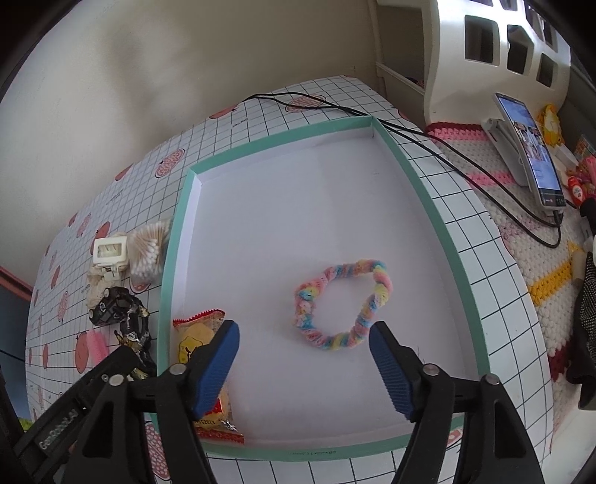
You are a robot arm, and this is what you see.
How far is the crinkly snack packet @ (201,335) from where the picture was taken? (Unit: centimeters) Leave out the unit.
15.1

what is distance between the mint-rimmed cardboard tray @ (440,238) and the crinkly snack packet @ (201,335)
(Unit: centimeters) Leave out the unit.
19.1

What is the depth value of the mint-rimmed cardboard tray @ (440,238)? (Unit: centimeters) Leave out the unit.
14.9

Please determine how far apart the spot at pixel (381,285) and the spot at pixel (168,290) are. (Unit: centimeters) Leave out the unit.
17.4

What's the z-distance of the spot at pixel (381,285) from the camera? (Unit: centimeters) Leave out the unit.
12.8

Give the depth of the spot at pixel (295,74) relative to the camera. (Unit: centimeters) Leave out the unit.
38.3

